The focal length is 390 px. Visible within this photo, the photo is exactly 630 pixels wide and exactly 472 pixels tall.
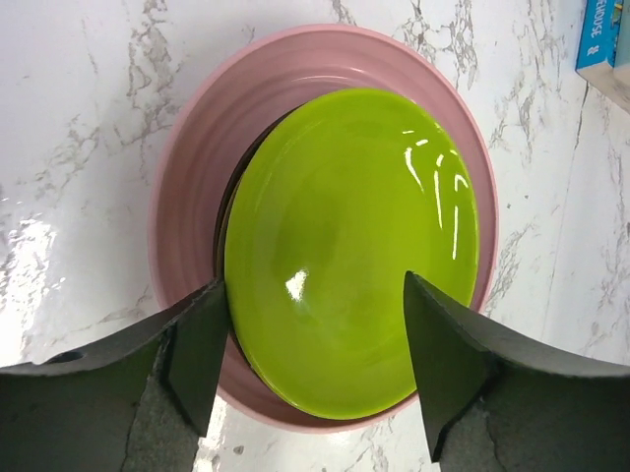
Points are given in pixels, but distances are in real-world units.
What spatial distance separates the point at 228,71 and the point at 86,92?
0.060m

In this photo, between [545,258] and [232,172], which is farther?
[545,258]

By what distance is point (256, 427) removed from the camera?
19.9cm

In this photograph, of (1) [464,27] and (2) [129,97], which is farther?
(1) [464,27]

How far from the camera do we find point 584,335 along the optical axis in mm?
345

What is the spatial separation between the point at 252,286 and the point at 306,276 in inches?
0.98

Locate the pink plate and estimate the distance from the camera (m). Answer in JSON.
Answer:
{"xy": [198, 177], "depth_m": 0.161}

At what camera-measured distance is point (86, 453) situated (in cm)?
6.3

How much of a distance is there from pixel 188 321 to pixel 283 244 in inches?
2.33

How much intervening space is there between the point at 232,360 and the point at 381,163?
10.9 cm

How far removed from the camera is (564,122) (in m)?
0.316

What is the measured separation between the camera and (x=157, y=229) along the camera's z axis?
147 millimetres

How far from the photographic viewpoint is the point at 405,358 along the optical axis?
186 millimetres

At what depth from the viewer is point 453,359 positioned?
3.68 inches

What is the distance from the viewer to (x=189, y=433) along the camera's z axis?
0.102m

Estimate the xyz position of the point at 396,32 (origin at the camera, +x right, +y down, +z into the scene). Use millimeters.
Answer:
(46, -123, 230)

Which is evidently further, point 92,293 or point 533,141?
point 533,141

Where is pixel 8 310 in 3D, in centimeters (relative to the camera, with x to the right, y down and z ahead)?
(-12.1, 2.8, 14.8)
